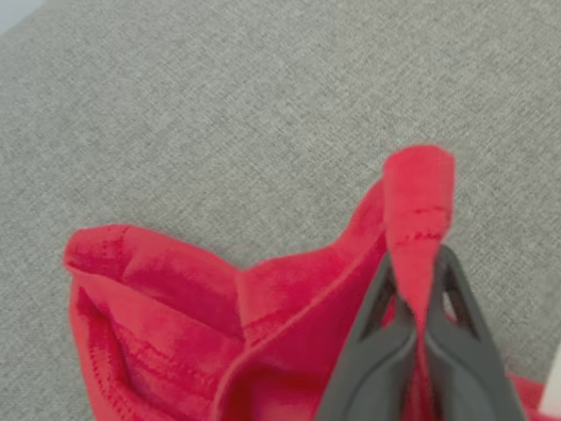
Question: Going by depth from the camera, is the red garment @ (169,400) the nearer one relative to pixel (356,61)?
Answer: Yes

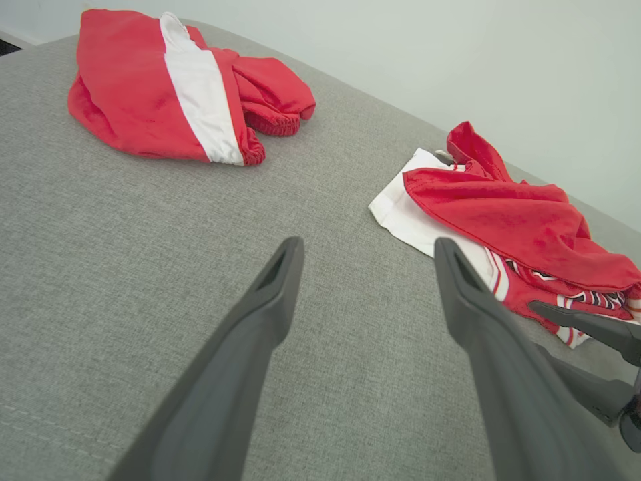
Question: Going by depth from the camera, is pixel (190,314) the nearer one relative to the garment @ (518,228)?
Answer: Yes

